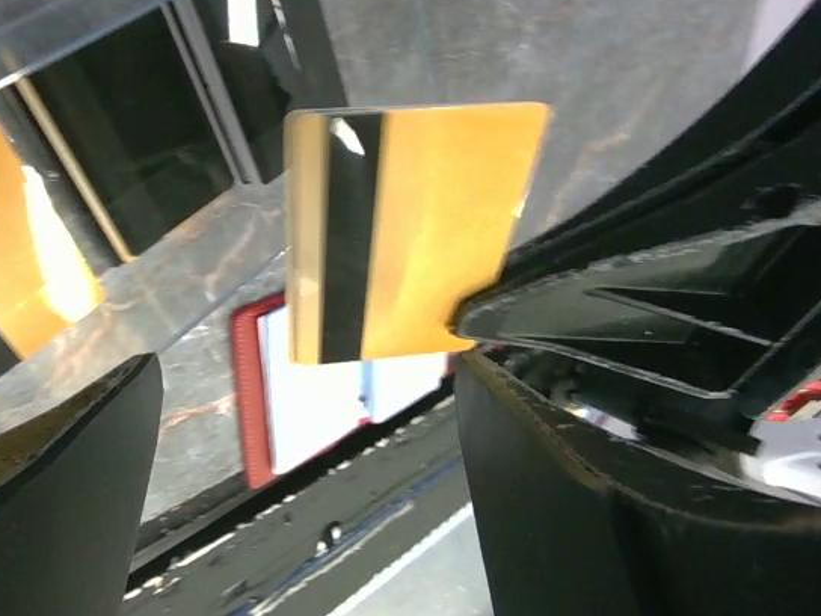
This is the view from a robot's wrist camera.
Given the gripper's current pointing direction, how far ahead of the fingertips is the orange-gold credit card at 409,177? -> 3 cm
